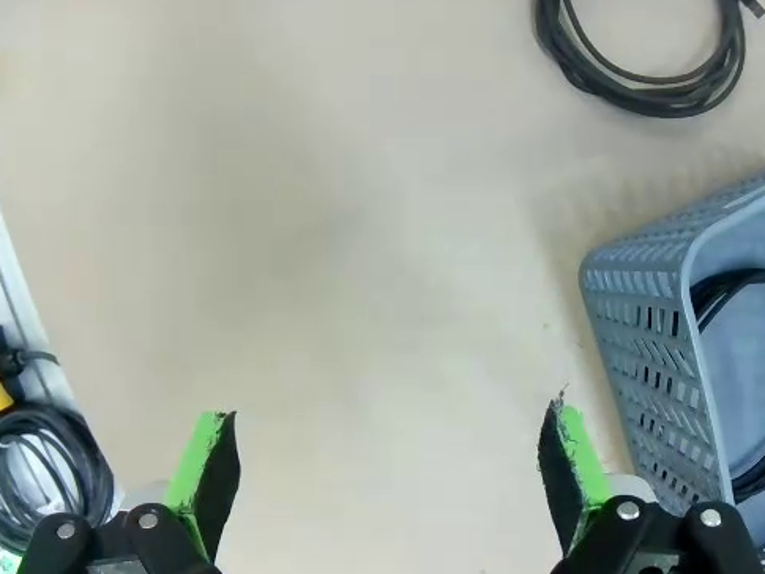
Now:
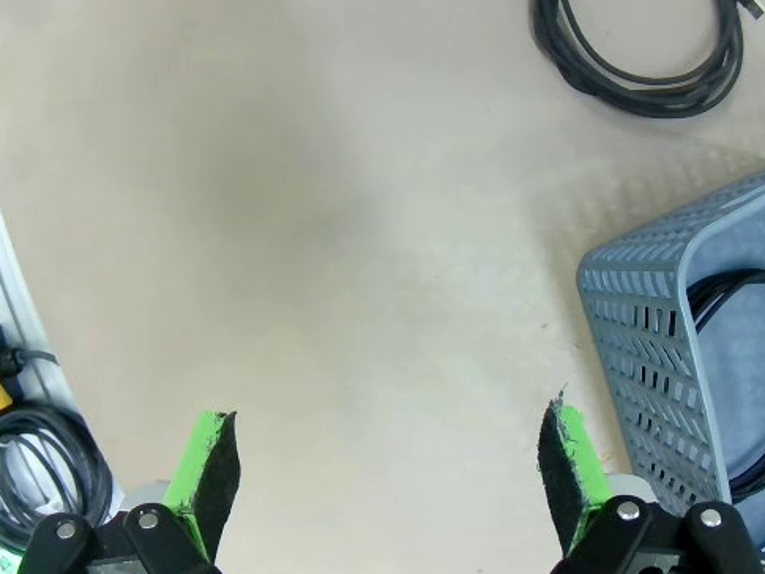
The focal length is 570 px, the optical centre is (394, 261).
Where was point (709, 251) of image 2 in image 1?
[711, 251]
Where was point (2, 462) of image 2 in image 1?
[3, 463]
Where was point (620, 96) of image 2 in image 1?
[623, 96]
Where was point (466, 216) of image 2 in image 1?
[468, 216]
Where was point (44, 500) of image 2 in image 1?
[46, 500]
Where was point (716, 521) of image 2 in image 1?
on the gripper
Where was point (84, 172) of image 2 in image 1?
[85, 172]
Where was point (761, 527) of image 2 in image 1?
[763, 527]
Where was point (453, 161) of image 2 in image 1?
[455, 161]
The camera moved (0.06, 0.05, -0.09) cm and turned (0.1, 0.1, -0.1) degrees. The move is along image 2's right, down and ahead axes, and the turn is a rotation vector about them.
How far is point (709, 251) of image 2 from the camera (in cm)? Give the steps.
In image 1: (711, 251)
Lens distortion: too large to triangulate
Depth by eye ≈ 33.5 cm
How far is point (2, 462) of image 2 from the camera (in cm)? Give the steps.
In image 1: (3, 463)
Lens distortion: too large to triangulate
Depth by eye ≈ 41.9 cm
